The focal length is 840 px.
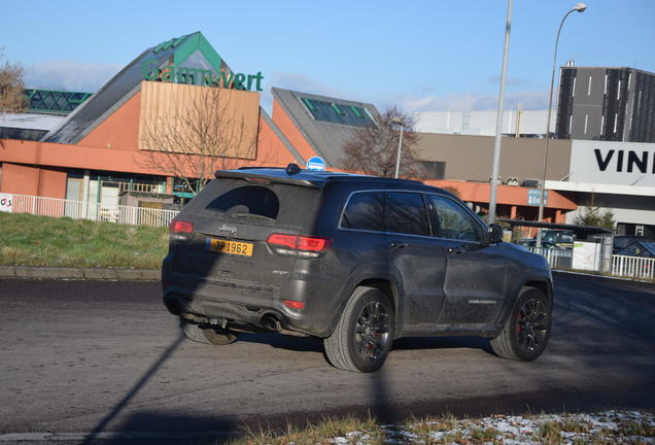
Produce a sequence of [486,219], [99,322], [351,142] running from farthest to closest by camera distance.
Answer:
[351,142] → [486,219] → [99,322]

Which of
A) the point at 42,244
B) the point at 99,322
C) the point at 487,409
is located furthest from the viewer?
the point at 42,244

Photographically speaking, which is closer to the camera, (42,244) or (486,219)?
(42,244)

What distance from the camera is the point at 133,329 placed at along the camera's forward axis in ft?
31.5

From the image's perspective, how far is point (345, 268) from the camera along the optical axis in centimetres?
745

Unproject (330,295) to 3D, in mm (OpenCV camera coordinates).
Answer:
(22, 634, 7363)

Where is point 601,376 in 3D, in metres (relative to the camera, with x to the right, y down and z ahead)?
(2.84, 1.59, 8.73)

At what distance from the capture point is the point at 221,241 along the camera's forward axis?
763 centimetres

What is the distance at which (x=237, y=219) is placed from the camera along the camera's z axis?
764cm

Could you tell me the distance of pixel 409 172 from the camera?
57.3m

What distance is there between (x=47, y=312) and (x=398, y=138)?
48252 millimetres

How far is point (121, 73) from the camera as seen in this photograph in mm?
57406

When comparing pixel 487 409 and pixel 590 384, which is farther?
pixel 590 384

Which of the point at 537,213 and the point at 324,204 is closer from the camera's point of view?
the point at 324,204

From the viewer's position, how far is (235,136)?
47.8 metres

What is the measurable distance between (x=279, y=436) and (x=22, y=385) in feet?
7.78

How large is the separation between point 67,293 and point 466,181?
2032 inches

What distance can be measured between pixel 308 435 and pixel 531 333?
5.12 m

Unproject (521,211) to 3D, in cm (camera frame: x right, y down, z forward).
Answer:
(1441, -80, 6256)

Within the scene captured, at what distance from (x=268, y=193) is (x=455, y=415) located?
268 centimetres

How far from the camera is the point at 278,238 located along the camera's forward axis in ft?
24.0

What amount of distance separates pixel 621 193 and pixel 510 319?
54.9 meters

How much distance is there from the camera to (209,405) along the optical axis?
242 inches
